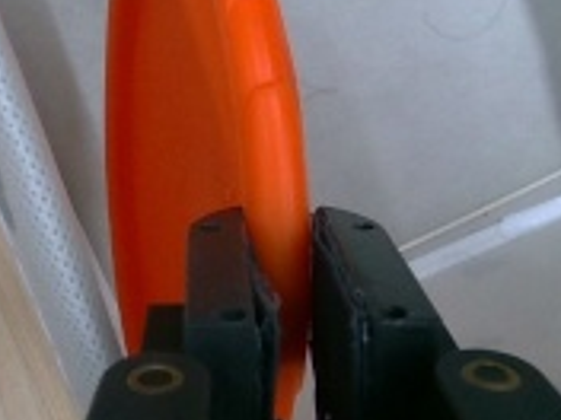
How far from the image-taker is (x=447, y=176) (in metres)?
0.316

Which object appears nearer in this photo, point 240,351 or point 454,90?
point 240,351

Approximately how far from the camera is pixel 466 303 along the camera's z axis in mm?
289

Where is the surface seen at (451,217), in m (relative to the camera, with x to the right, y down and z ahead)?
(0.076, 0.004, 0.318)

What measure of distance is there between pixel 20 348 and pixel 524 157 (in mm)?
235

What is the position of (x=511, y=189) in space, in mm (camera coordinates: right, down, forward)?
(104, -9, 325)

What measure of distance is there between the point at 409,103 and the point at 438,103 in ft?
0.045

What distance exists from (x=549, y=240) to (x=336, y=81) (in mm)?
116

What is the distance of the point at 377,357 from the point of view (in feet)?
0.250

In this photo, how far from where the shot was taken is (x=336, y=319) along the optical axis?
0.277ft

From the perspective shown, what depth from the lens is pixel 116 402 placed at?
0.213 feet

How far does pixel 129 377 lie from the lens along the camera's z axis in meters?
0.069

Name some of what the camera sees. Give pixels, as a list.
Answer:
- orange plate (202,122)

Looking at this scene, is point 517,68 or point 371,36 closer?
point 371,36

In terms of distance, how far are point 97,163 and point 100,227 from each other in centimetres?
2.6

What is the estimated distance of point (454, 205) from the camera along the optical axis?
1.044 feet

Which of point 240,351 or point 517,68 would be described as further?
point 517,68

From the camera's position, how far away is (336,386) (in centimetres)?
8.4
